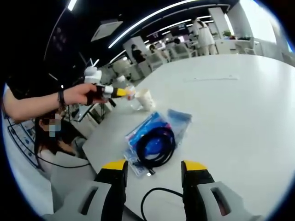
Distance of the spot at x=153, y=79 from the lens?
A) 1347mm B) 2449mm C) 741mm
C) 741mm
What is the distance between the camera and the spot at x=170, y=150?
A) 209mm B) 149mm C) 107mm
A) 209mm
What is the depth value of the blue packet located at x=138, y=136?
A) 405mm B) 269mm C) 611mm D) 921mm
B) 269mm
For this image, determine the depth of the spot at x=178, y=88.
A) 975mm B) 450mm
B) 450mm
